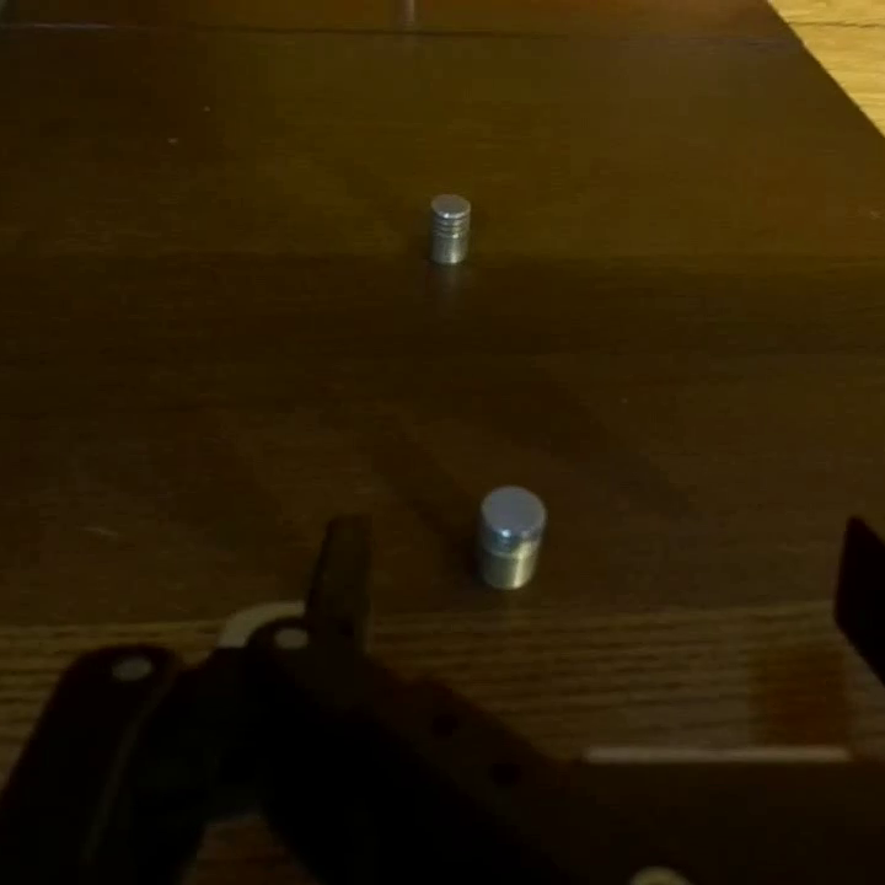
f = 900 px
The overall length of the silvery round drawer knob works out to 2 cm.
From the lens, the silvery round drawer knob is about 16 cm away.
